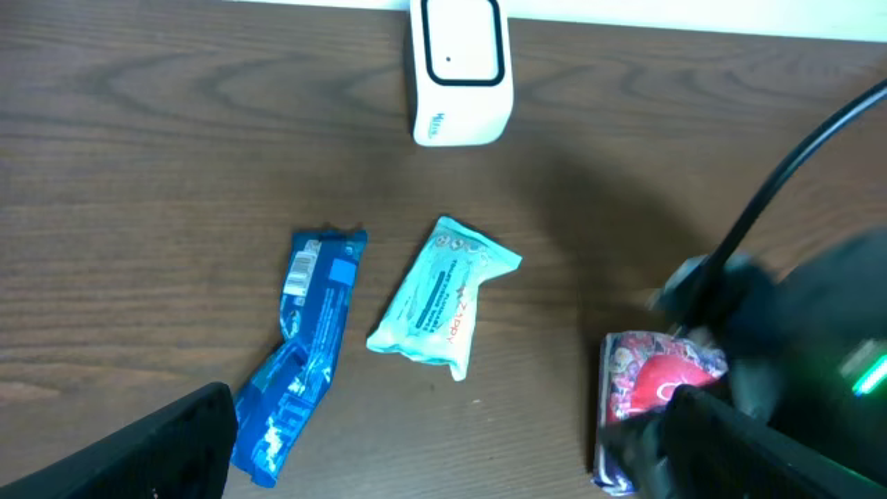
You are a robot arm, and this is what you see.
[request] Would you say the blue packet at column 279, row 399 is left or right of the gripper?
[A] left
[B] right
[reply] [A] left
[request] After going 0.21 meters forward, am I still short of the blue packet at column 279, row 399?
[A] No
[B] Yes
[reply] [A] No
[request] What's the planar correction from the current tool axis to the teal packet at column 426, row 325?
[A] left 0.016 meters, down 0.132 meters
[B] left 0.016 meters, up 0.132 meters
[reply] [A] left 0.016 meters, down 0.132 meters
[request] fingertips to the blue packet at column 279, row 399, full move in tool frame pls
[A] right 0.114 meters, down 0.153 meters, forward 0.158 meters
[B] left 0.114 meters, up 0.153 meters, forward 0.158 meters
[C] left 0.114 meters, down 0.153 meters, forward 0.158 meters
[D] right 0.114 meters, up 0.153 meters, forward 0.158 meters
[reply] [C] left 0.114 meters, down 0.153 meters, forward 0.158 meters
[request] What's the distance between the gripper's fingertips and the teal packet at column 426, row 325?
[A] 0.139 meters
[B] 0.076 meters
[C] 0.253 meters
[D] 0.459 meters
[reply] [C] 0.253 meters
